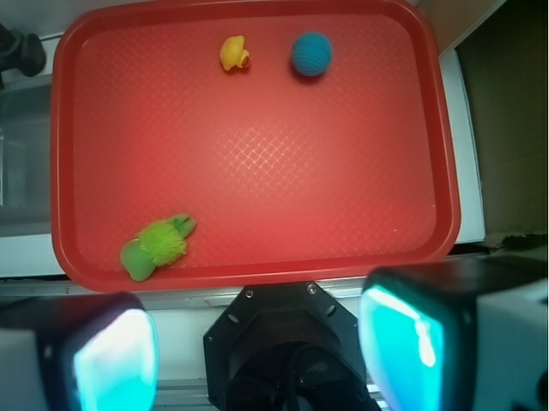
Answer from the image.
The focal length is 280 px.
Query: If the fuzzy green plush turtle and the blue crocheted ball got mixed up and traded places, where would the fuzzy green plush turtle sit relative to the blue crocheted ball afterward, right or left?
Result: right
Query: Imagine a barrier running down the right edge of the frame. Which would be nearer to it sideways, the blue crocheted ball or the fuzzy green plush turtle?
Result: the blue crocheted ball
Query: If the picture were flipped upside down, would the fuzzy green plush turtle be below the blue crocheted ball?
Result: no
